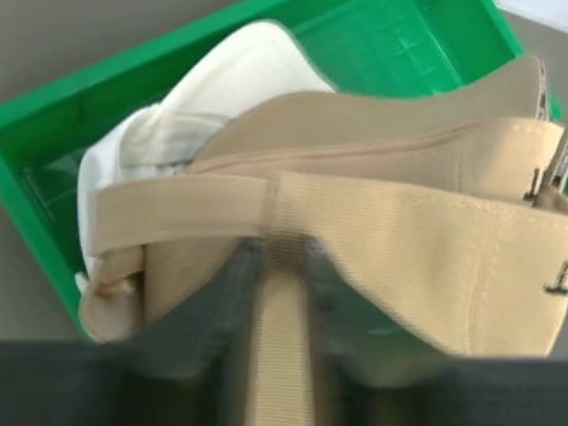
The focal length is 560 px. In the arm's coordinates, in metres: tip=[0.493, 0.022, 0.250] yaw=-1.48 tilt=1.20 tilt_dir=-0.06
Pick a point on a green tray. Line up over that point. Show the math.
Green tray: pixel (398, 19)
Spot straight below the gripper: (278, 250)
Error right in the image ≈ 0.183 m
Error up in the image ≈ 0.241 m
Image right, in the arm's axes = (cos(yaw), sin(yaw)) = (cos(-1.48), sin(-1.48)) = (0.091, -0.996)
Image up, in the arm's axes = (-sin(yaw), cos(yaw)) = (0.996, 0.091)
Move = error right × image right + error up × image up = 0.183 × (0.091, -0.996) + 0.241 × (0.996, 0.091) = (0.257, -0.160) m
Goal = tip + move = (0.493, 0.022) + (0.257, -0.160) = (0.750, -0.138) m
Length of the move = √(0.257² + (-0.160)²) = 0.303 m
Lined up to begin with (within 0.02 m)? 0.303 ≥ 0.02, so no
